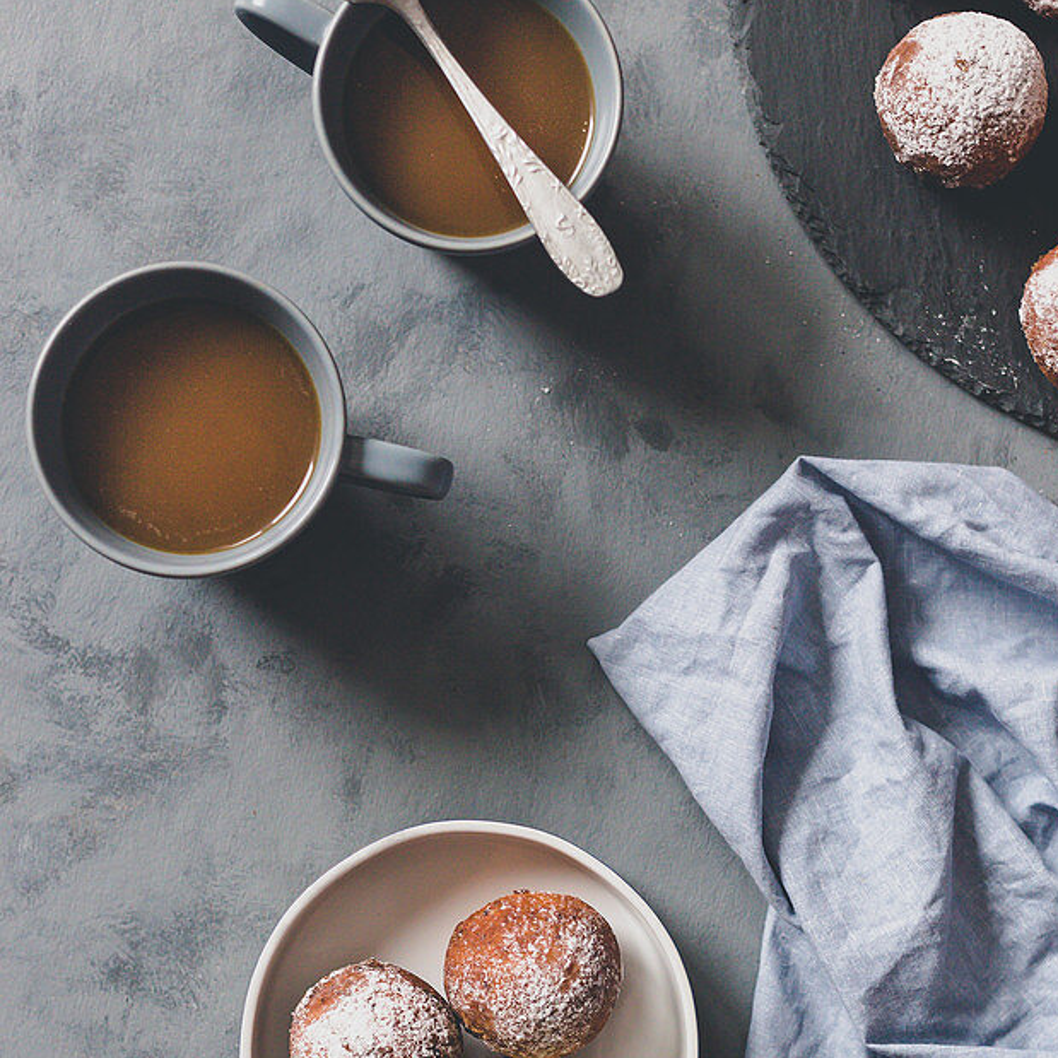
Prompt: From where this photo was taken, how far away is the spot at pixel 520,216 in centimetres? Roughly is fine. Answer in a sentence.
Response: The depth of the spot at pixel 520,216 is 56 cm.

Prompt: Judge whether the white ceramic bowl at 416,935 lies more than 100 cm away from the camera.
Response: Nope.

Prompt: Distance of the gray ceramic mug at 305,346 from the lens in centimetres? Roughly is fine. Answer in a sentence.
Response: Relative to the camera, the gray ceramic mug at 305,346 sits at a depth of 55 cm.

